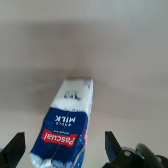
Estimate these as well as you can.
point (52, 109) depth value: 8.2 in
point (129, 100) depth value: 13.8 in
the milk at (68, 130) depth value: 6.9 in
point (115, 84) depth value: 13.2 in
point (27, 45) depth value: 11.9 in
